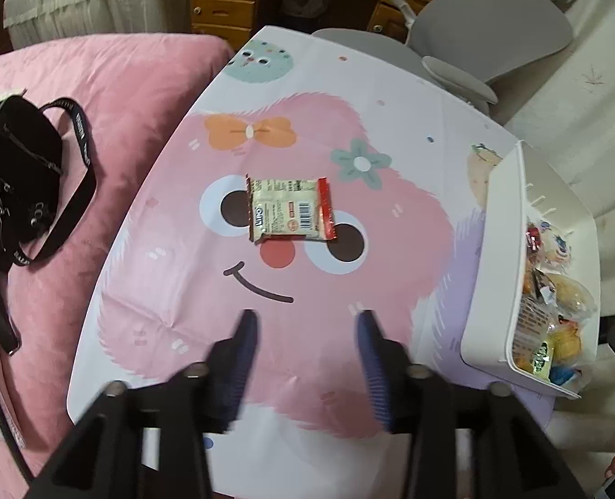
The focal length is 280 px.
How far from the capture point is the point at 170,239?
263mm

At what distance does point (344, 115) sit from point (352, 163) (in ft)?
0.27

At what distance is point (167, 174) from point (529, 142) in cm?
74.6

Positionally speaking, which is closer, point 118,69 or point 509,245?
point 509,245

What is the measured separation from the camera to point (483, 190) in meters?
0.37

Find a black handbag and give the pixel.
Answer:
[8, 175]

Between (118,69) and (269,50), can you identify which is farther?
(118,69)

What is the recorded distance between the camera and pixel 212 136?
30.7 centimetres

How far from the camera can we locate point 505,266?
0.25m

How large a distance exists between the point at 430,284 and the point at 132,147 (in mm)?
536

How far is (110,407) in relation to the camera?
5.6 cm

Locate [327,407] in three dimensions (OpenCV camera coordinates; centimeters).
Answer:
(2.0, 15.2, 24.3)

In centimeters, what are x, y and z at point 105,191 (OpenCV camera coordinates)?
(-35.6, -10.1, 39.9)

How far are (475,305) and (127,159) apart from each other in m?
0.59

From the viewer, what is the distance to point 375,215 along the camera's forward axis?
1.026ft

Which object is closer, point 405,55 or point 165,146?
point 165,146

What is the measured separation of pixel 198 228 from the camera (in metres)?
0.27

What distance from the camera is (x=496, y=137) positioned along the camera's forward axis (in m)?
0.42

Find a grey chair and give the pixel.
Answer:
(480, 29)
